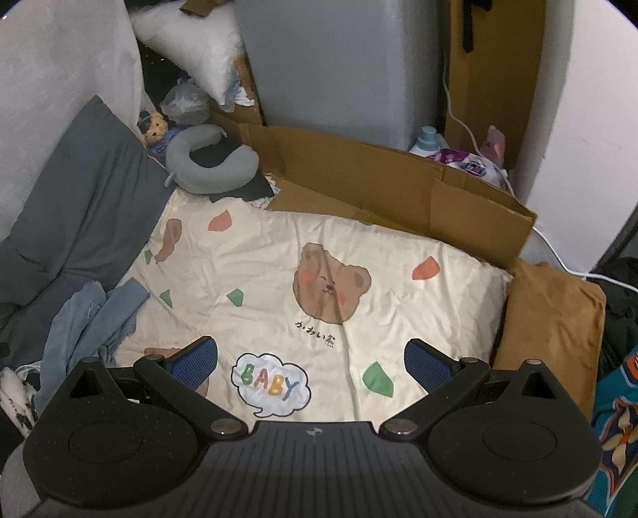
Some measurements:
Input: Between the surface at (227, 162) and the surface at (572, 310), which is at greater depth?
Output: surface at (227, 162)
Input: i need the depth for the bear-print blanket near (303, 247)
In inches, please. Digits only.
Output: 28.7
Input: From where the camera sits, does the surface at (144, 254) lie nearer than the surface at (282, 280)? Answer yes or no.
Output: No.
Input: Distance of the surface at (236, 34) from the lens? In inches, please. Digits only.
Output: 22.7
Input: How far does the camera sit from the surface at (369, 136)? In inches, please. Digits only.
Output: 26.1
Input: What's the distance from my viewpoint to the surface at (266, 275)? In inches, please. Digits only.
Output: 27.6
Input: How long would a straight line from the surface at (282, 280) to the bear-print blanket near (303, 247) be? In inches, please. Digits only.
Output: 4.0
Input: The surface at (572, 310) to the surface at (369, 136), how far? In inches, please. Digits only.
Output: 23.6
